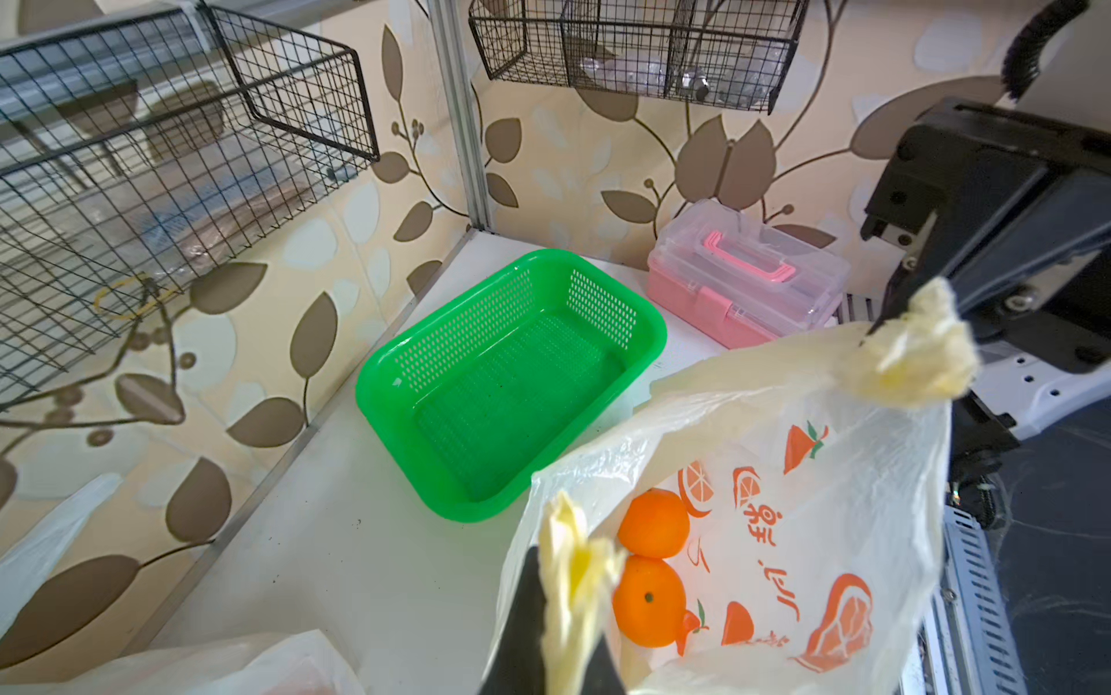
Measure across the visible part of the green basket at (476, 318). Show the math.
Physical span ≈ 37.4 cm
Opposite edges: (401, 471), (601, 271)
Span in the image = √((601 - 401)² + (471 - 271)²) = 283 px
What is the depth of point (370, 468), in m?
0.52
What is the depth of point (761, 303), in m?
0.54
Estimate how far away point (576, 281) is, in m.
0.62
